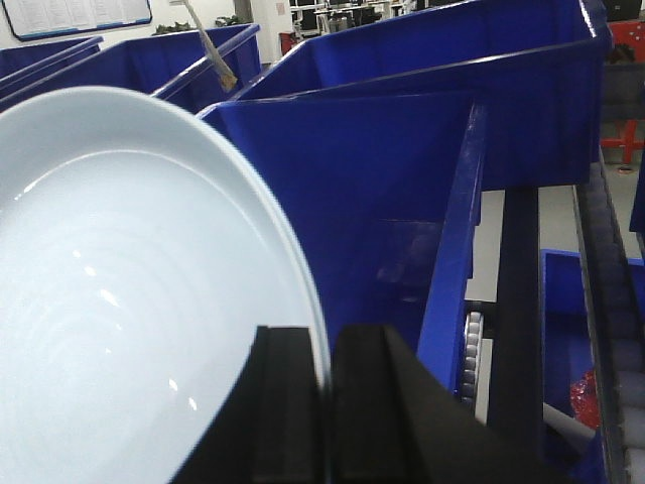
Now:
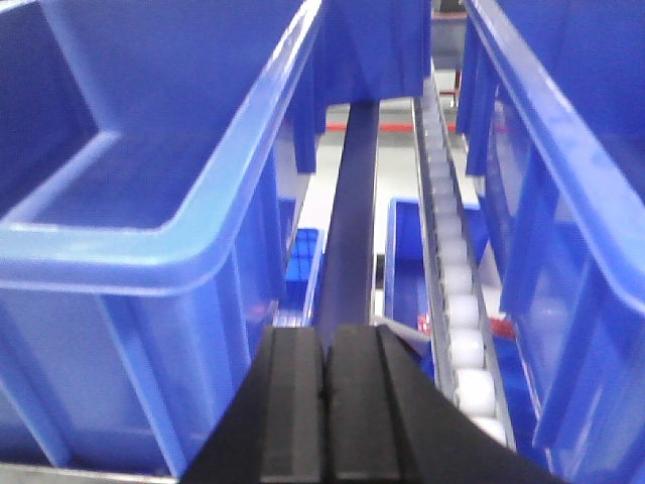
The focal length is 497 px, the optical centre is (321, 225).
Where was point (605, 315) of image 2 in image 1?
out of view
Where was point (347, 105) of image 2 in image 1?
[502, 190]
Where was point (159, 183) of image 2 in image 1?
[321, 275]
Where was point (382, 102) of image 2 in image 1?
[542, 188]
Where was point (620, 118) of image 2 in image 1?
out of view
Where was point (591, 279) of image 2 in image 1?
out of view
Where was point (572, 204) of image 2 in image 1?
out of view
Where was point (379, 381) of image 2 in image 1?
on the gripper
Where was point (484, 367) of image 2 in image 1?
out of view
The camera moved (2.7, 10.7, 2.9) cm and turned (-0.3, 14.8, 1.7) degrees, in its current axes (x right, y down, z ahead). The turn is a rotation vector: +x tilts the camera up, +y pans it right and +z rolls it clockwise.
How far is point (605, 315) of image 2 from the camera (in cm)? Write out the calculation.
Match in image 1: out of view, so can't triangulate
Depth by eye ≈ 20.6 cm
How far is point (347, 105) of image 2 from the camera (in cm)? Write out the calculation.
Match in image 1: (502, 190)
Lens distortion: small
Without the rotation = (502, 190) rotated by (0.3, -14.8, -1.7) degrees = (365, 186)
Parallax in y = 186 - 105 = 81 px
Pixels from centre = 186 - 225 = -39 px
Depth = (focal length · move down - pixels from centre · move ahead) / parallax = (497 · 10.7 - (-39) · 2.9) / 81 = (5317.9 - (-113.1)) / 81 = 5431 / 81 = 67.0 cm
